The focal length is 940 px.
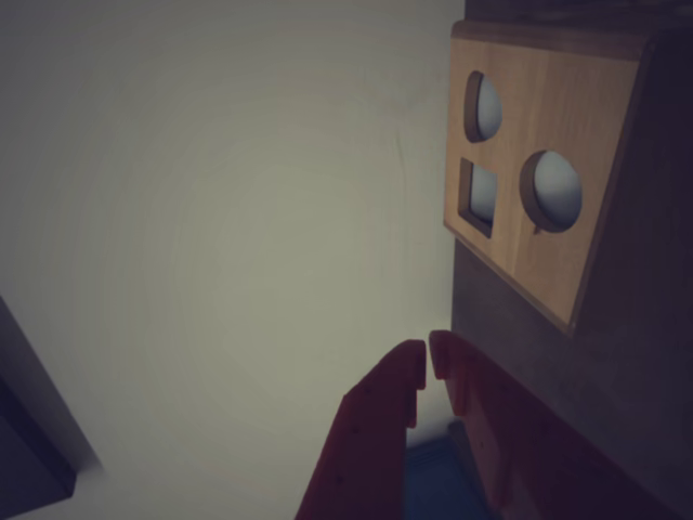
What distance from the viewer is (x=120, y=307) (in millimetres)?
652

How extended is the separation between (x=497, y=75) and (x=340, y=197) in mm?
150

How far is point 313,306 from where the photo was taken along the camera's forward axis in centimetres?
68.1

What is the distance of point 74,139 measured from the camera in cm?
58.0

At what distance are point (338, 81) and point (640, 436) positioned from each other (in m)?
0.287

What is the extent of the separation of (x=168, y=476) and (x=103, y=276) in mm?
197

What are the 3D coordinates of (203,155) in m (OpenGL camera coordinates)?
(-0.093, 0.059, -0.602)

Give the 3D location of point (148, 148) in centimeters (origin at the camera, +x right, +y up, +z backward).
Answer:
(-12.5, 6.2, -59.2)

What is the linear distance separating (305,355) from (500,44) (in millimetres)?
291

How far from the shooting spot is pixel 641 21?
468 mm

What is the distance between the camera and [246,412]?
0.724 meters

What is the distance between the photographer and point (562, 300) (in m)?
0.531

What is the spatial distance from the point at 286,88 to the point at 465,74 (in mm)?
112

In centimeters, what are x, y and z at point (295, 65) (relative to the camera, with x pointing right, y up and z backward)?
(-3.3, 11.3, -57.9)

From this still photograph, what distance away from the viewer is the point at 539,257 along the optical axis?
54.0cm

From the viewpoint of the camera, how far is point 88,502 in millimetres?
751

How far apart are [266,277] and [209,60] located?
166 millimetres

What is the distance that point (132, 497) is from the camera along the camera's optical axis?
0.753 m
